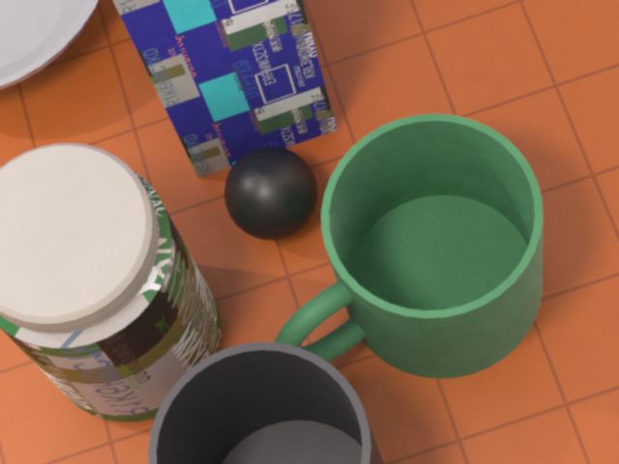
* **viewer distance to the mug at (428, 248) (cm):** 68.0
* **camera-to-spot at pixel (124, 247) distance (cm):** 56.4
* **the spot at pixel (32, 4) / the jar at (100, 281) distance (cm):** 23.4
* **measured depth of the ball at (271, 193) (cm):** 66.2
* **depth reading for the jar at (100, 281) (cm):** 56.1
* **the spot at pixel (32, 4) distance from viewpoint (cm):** 75.1
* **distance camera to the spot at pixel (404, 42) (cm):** 72.3
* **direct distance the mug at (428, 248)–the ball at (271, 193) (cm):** 7.2
